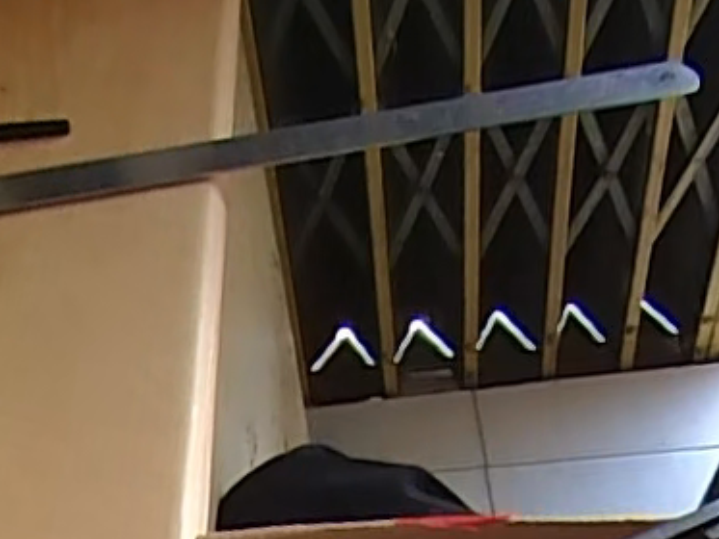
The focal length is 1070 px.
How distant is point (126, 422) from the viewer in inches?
15.27

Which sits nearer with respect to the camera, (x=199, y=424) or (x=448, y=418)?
(x=199, y=424)

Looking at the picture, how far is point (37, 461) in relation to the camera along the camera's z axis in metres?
0.38

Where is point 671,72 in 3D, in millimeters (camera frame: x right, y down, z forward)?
(153, -97, 534)

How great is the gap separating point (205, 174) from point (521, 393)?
0.96 metres

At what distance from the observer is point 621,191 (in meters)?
1.25

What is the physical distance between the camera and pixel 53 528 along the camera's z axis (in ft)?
1.16

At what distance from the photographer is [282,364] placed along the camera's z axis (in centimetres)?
96.9

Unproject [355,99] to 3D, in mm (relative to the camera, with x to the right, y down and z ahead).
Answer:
(-4, -181, 1151)

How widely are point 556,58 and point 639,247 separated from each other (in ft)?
0.81

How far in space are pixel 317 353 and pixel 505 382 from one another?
0.26m

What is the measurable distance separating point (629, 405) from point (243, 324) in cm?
62.5

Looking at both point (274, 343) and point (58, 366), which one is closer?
point (58, 366)

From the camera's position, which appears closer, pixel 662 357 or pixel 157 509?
pixel 157 509

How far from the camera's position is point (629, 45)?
47.65 inches

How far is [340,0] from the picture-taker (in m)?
1.03

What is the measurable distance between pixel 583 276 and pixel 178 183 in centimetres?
99.8

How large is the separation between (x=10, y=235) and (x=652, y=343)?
1158 mm

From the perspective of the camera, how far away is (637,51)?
1231 mm

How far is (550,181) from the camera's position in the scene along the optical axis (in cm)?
124.4

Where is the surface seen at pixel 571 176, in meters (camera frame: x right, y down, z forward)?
(0.241, -0.106, 1.230)

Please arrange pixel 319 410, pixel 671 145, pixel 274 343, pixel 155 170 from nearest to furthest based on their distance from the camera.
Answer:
1. pixel 155 170
2. pixel 274 343
3. pixel 671 145
4. pixel 319 410

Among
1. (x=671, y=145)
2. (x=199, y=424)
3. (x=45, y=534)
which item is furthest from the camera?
(x=671, y=145)
